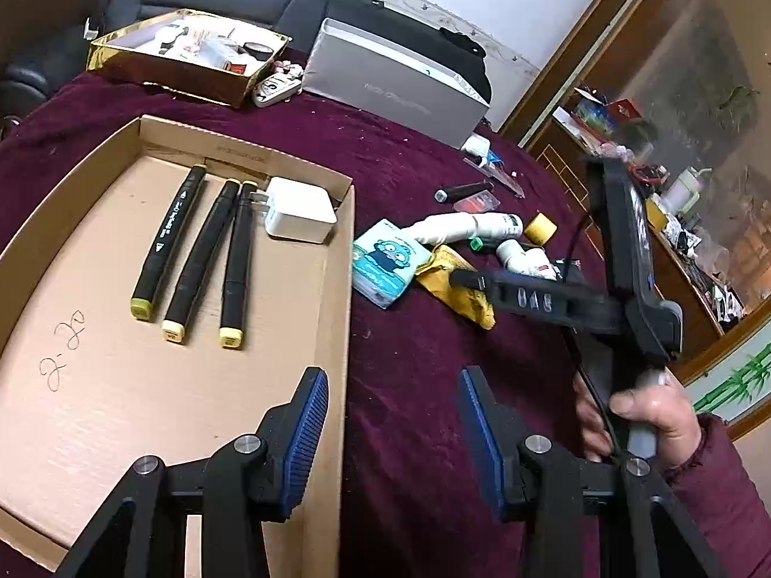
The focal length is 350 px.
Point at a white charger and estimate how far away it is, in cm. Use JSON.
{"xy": [299, 209], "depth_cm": 24.4}
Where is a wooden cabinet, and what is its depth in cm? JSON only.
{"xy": [690, 280], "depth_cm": 74.6}
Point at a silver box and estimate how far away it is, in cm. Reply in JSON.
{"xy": [394, 83], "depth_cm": 45.1}
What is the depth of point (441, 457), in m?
0.204
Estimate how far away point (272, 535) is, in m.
0.131
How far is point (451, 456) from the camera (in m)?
0.208
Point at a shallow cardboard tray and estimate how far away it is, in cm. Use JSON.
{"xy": [101, 370], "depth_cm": 13.4}
